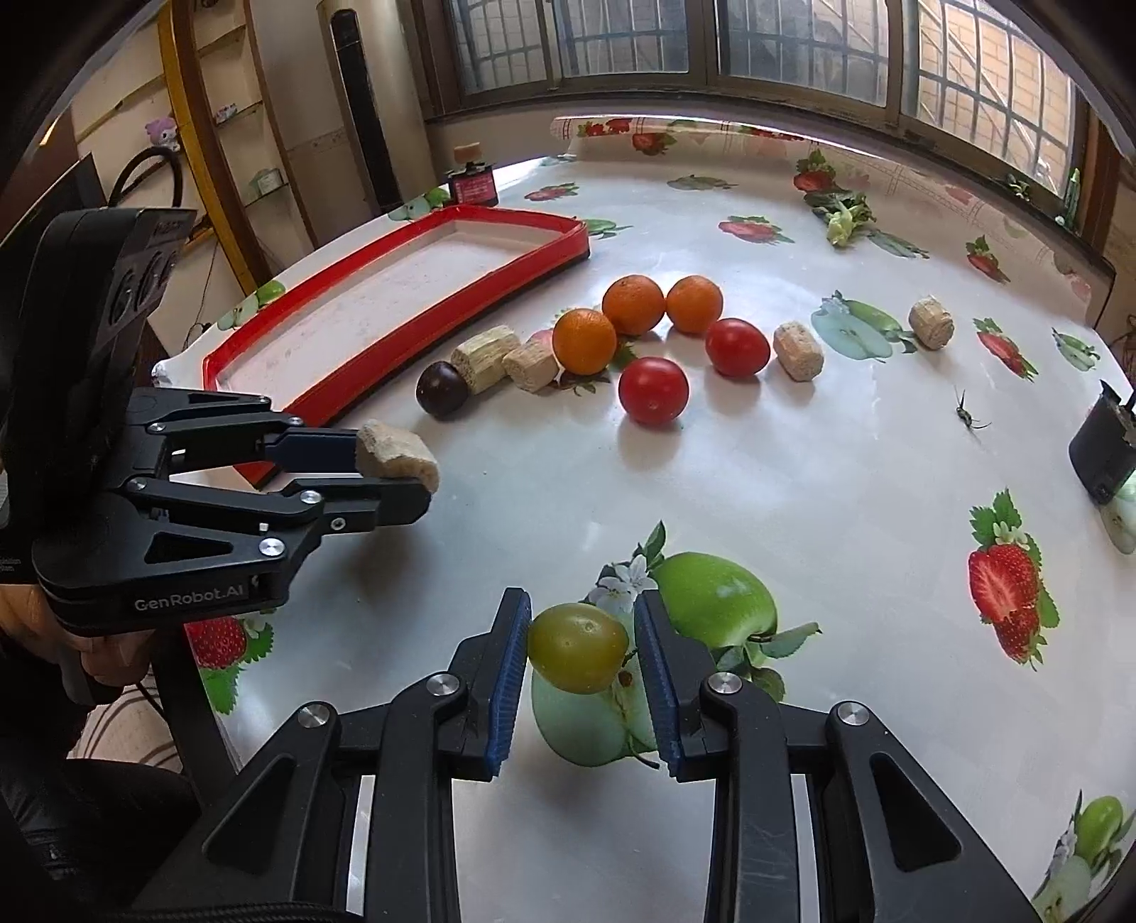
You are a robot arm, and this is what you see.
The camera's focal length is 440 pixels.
Measure the width of the smooth green tomato at (577, 647) from the image. Tell me briefly.
Answer:
The smooth green tomato at (577, 647): about 26 millimetres.
Tell me the distance between the camera and the glossy desk at (816, 497). Tell me briefly.
Answer:
167 millimetres or so.
Can you tell how far the smooth green tomato at (577, 647) is from the camera? Tell me briefly.
Answer:
Depth: 102 millimetres.
